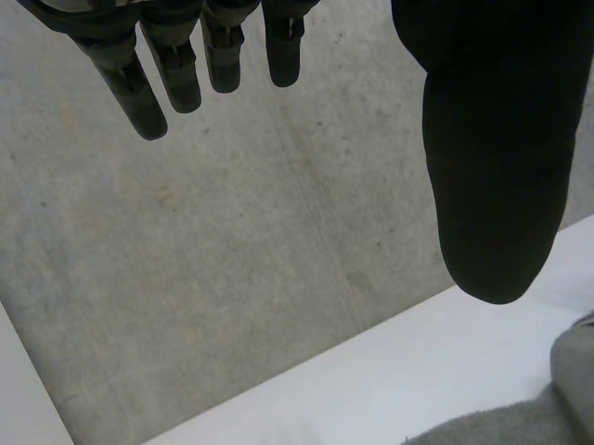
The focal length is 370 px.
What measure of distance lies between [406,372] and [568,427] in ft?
0.734

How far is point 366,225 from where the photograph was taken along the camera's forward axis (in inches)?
29.41

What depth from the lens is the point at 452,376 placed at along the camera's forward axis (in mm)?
498

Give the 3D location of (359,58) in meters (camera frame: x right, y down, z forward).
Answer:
(0.125, -0.338, 0.734)

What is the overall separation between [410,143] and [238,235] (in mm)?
404

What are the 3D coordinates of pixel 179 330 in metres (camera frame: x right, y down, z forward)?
(-0.221, 0.197, 0.679)

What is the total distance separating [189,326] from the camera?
0.682 m

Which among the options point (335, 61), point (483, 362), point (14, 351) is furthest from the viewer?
point (335, 61)

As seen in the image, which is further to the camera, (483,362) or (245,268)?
(245,268)

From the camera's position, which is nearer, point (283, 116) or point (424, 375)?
point (424, 375)

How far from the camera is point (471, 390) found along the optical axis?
459 mm

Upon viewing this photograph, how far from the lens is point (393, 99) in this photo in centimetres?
75.1

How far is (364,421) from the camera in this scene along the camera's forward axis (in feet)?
1.601

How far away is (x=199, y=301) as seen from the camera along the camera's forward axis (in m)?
0.685

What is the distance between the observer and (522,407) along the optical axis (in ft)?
1.318

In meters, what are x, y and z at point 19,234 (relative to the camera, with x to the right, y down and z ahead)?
(-0.480, 0.015, 0.623)

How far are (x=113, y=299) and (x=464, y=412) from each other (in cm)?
58.4

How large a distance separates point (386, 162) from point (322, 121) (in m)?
0.157

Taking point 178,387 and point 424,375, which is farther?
point 178,387

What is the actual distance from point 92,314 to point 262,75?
54.2 cm

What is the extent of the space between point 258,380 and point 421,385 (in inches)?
13.05

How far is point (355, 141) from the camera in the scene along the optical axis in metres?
0.737

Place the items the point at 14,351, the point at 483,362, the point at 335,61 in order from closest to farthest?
the point at 483,362, the point at 14,351, the point at 335,61
